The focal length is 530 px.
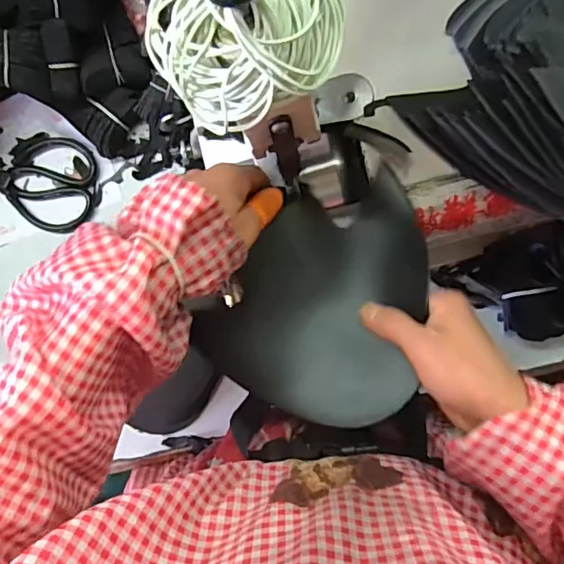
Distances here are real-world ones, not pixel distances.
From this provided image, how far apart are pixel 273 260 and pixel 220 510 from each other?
0.578 ft

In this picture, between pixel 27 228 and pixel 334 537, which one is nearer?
pixel 334 537

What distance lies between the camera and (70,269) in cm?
29.0

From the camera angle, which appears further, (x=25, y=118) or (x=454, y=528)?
(x=25, y=118)

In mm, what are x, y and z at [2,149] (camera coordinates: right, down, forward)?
(-313, -148, 580)

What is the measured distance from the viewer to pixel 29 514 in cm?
27.9

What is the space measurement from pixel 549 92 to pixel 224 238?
19.2 cm

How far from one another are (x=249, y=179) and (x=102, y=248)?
11.3 cm

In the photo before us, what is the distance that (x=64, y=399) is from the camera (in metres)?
0.28

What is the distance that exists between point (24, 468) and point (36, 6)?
0.44 m

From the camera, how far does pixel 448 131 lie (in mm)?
368

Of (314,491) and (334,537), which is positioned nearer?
(334,537)

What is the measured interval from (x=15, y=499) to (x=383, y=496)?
21.2cm

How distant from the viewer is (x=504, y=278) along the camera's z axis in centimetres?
51.7

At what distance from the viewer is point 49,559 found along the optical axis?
239 millimetres

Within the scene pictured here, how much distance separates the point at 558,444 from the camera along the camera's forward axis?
11.93 inches

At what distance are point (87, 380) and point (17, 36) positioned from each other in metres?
0.40

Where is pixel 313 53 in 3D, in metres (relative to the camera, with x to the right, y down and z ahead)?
(0.012, -0.094, 0.224)

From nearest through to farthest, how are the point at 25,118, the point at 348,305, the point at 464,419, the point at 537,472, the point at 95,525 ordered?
the point at 95,525 < the point at 537,472 < the point at 464,419 < the point at 348,305 < the point at 25,118

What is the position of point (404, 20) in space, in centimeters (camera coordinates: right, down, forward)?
(8.8, -19.1, 40.0)

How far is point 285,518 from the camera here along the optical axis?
0.31 metres

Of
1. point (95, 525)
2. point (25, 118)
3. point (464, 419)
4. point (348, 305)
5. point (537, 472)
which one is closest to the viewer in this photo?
point (95, 525)

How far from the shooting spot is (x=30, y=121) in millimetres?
576
